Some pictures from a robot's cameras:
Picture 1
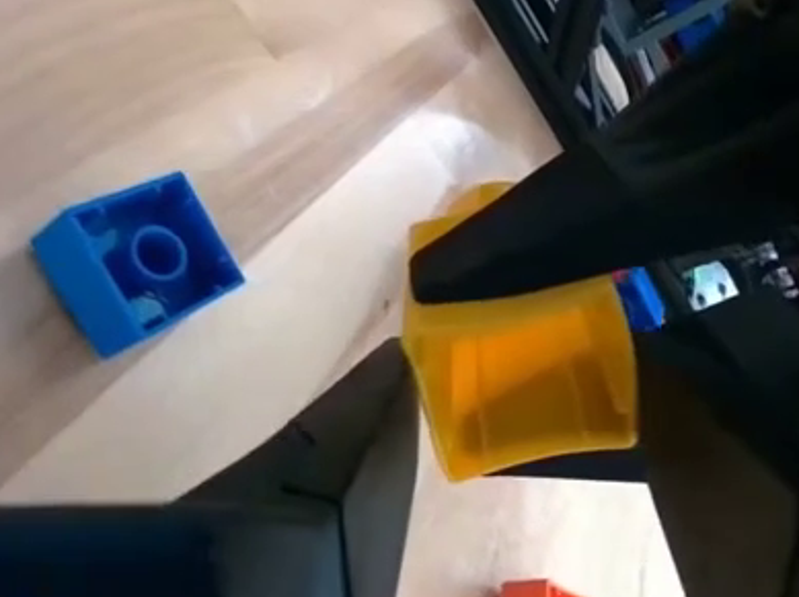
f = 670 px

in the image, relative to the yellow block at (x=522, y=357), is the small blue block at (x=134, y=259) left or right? Left
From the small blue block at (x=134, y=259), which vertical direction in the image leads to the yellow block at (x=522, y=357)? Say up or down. Down
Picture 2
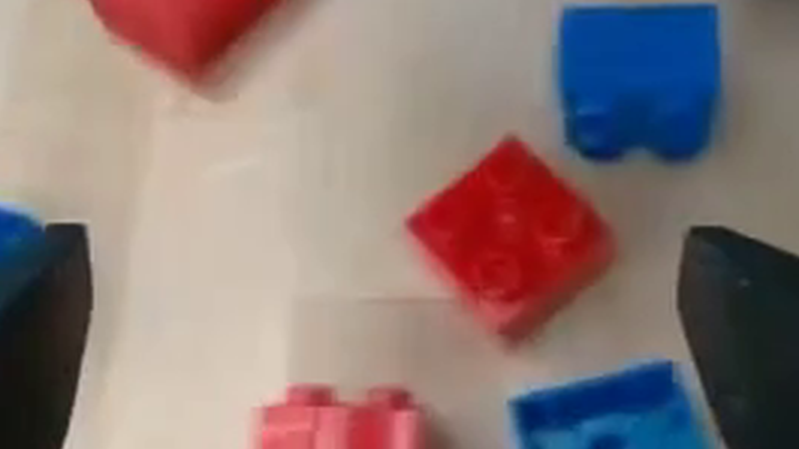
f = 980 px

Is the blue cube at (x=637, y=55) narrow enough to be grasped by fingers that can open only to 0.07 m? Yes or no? Yes
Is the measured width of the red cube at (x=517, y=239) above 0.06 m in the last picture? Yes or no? No
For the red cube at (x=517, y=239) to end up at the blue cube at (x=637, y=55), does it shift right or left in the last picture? Right
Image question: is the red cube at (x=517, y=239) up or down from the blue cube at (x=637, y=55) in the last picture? Down
